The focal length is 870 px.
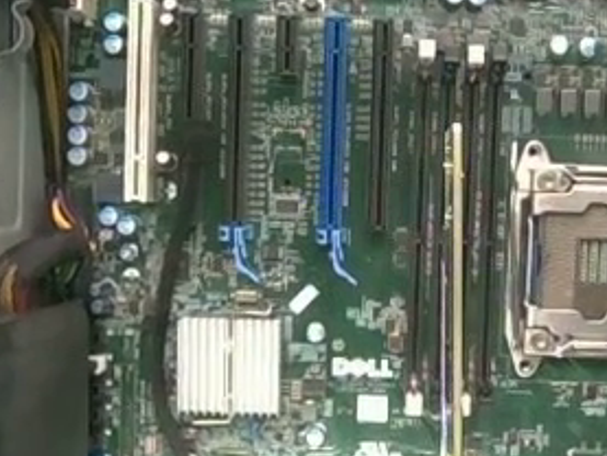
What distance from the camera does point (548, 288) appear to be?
367 millimetres

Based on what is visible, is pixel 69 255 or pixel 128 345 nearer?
pixel 69 255

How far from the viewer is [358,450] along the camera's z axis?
15.00 inches

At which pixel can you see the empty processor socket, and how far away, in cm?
[597,253], 36.5 cm

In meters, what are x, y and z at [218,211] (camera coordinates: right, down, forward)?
(-0.036, -0.007, 0.382)

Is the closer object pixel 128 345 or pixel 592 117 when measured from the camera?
pixel 592 117

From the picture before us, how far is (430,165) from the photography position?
1.215 feet

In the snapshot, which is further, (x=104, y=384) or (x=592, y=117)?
(x=104, y=384)

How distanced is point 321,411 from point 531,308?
103 mm

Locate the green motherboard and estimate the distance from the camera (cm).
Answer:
(275,110), 37.8 cm

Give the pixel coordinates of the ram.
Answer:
(459, 290)

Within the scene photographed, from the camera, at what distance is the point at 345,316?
0.38 meters

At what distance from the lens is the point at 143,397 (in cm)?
38.9

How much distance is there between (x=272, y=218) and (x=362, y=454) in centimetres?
11.2

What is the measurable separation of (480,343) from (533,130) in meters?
0.10

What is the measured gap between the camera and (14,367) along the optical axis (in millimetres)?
296

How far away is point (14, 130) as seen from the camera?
35.4 cm

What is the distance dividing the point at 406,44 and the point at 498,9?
0.04m

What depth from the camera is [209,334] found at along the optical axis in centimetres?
38.0

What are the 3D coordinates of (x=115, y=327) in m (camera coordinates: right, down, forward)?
(-0.081, 0.044, 0.389)
